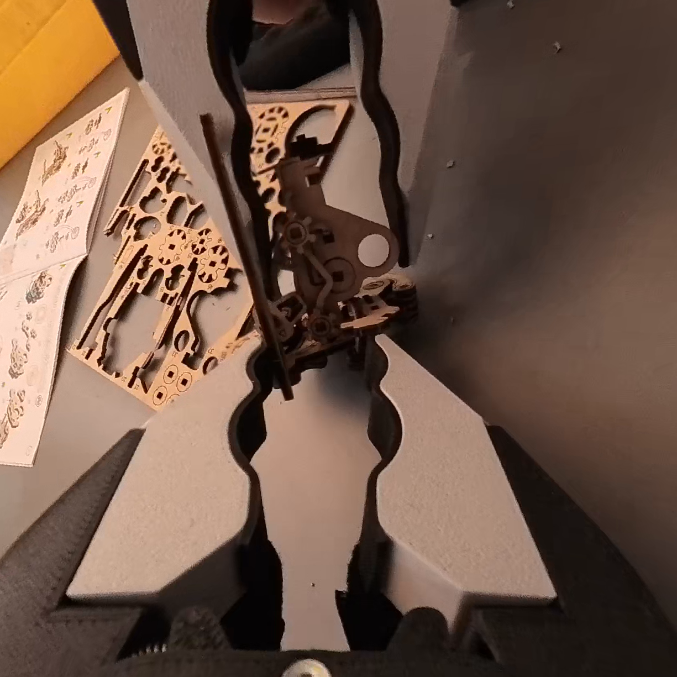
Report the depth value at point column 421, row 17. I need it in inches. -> 4.7 in.
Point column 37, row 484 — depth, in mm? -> 258 mm.
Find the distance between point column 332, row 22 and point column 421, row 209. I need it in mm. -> 155 mm.
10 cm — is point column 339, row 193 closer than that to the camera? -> No.
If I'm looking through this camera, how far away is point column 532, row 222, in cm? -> 16.5 cm.
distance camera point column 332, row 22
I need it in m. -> 0.236 m.
